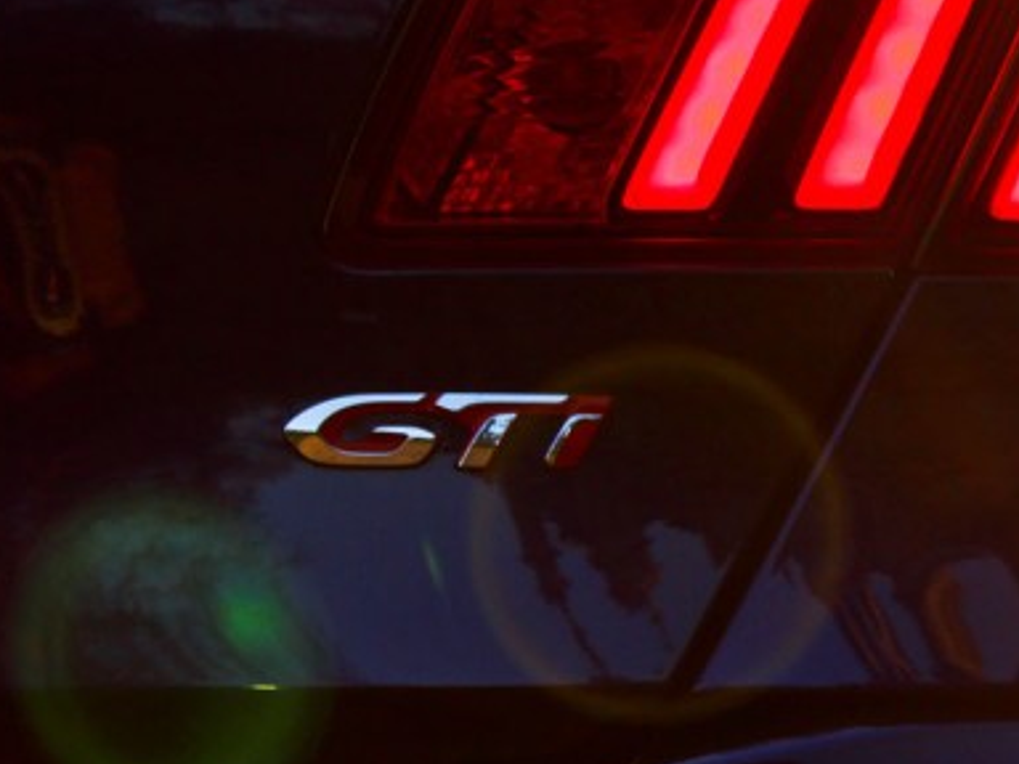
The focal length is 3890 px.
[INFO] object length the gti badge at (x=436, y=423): 0.12 m
